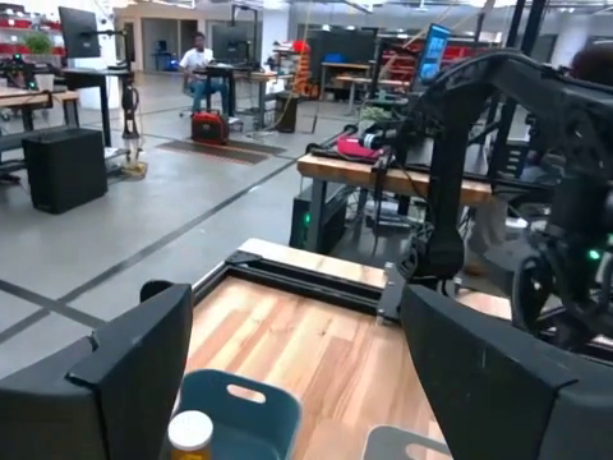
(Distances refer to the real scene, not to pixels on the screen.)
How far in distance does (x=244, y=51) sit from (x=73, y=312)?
420.6 centimetres

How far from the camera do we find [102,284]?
229.2 centimetres

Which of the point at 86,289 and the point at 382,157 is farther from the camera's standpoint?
the point at 86,289

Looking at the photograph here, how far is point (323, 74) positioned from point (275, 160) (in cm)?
127.1

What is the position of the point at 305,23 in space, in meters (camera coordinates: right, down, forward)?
(-0.019, -2.494, 5.020)

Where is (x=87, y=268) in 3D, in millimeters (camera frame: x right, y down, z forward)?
(-1347, 240, 2418)

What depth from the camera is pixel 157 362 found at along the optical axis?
0.254ft

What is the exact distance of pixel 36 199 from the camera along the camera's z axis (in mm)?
3125

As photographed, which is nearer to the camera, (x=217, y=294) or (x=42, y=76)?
(x=217, y=294)

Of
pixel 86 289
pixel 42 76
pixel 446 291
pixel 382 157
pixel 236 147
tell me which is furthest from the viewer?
pixel 236 147

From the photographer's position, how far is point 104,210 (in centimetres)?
326.7

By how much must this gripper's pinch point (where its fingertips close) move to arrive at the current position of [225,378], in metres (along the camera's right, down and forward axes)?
(-0.097, 0.157, 0.373)

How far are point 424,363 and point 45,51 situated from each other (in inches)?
174.35

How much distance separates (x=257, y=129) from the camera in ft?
19.671

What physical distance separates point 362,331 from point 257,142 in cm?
528.4

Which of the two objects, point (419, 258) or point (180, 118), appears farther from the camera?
point (180, 118)

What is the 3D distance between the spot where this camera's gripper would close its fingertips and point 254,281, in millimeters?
742

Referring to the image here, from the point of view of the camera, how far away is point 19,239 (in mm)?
2666

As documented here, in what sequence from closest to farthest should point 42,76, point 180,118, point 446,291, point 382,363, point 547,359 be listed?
point 547,359, point 382,363, point 446,291, point 42,76, point 180,118

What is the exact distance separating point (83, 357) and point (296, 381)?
57.3cm

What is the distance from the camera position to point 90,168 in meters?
3.299

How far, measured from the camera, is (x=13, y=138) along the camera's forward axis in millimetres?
3034

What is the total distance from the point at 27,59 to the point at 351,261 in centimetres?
331.8

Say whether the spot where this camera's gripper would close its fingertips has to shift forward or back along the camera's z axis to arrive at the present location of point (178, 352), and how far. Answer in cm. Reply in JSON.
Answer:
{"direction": "back", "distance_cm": 2.0}

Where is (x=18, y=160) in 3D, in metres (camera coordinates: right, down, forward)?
(-2.546, -0.617, 3.414)

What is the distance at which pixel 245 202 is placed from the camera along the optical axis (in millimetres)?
3691

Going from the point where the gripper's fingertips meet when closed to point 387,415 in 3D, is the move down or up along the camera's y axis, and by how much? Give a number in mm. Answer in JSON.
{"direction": "down", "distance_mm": 228}
